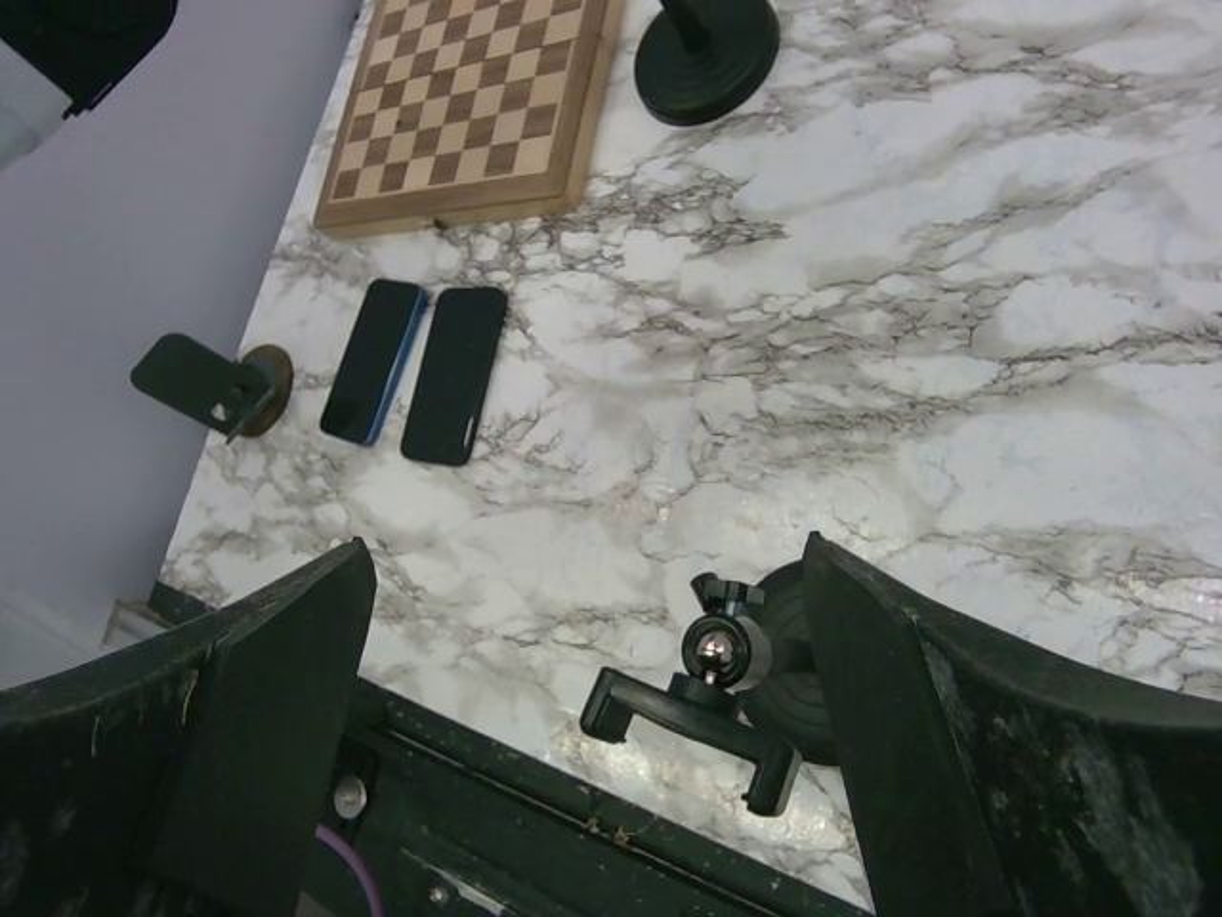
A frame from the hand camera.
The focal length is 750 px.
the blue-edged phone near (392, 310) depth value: 649 millimeters.
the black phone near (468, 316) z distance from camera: 608 millimeters.
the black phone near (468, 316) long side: 145 millimeters.
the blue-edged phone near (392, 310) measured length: 142 millimeters.
